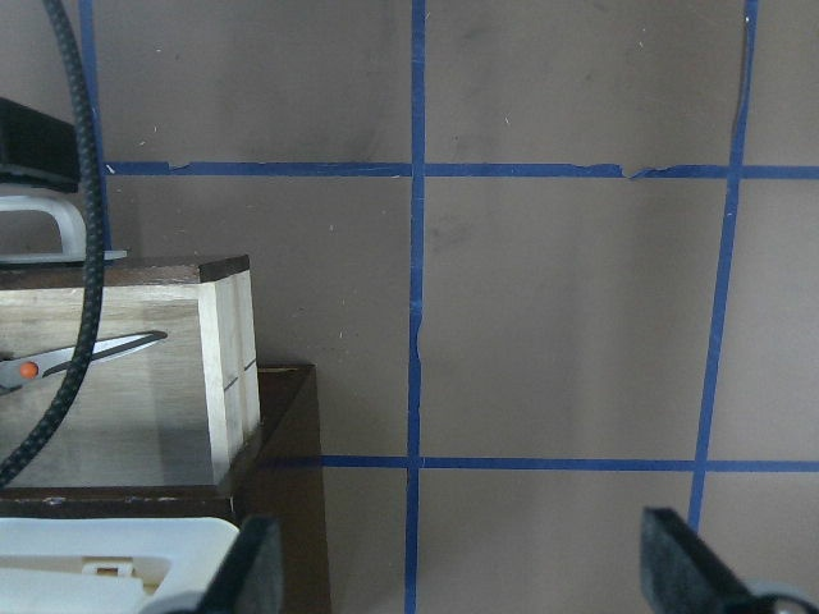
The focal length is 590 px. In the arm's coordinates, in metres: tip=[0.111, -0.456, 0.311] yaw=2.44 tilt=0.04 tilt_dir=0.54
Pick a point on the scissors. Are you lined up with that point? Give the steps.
Scissors: pixel (18, 371)
Where the gripper would land: (435, 326)
Error right in the picture ~ -0.253 m
Error up in the picture ~ -0.001 m
Picture right, in the arm's axes = (cos(yaw), sin(yaw)) = (cos(2.44), sin(2.44)) = (-0.764, 0.645)
Picture up, in the arm's axes = (-sin(yaw), cos(yaw)) = (-0.645, -0.764)
Move = error right * picture right + error up * picture up = -0.253 * (-0.764, 0.645) + (-0.001) * (-0.645, -0.764) = (0.194, -0.162) m
Goal = tip + move = (0.111, -0.456) + (0.194, -0.162) = (0.305, -0.618) m
Distance to move = sqrt(0.194**2 + (-0.162)**2) = 0.253 m
Lined up (within 0.02 m)? 0.253 >= 0.02, so no
